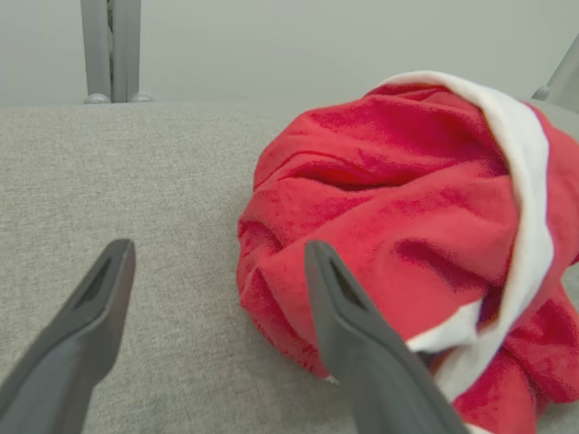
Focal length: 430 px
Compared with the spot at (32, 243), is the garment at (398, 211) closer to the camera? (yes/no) Yes.
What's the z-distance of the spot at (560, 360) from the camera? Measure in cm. Roughly 17.2 cm from the viewpoint.
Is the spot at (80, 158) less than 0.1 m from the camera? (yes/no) No.
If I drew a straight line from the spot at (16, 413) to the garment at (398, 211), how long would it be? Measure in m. 0.116 m or so.
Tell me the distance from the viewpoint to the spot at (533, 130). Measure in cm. I'd estimate 17.0 cm.
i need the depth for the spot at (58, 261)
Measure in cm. Estimated at 17.3 cm.
